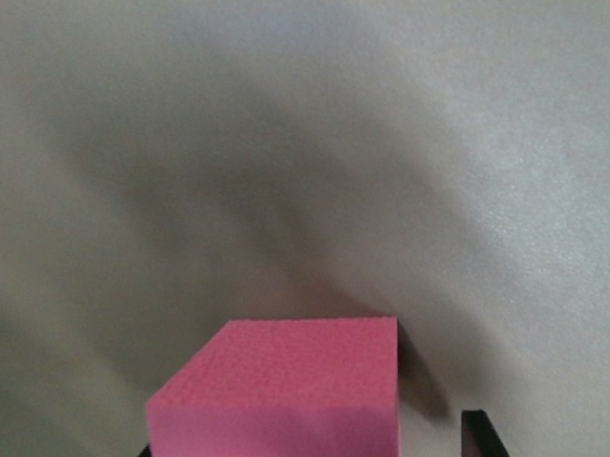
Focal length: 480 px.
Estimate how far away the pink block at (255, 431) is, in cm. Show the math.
Physical size ≈ 5.6 cm
Opposite edges: (151, 434), (398, 428)
Size in pixels = √((398 − 151)² + (434 − 428)²) = 247 px
Depth = focal length × physical size ÷ size in pixels = 480 × 5.6 ÷ 247 = 10.9 cm
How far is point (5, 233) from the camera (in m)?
0.17
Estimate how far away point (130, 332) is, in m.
0.17
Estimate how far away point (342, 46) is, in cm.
14.7
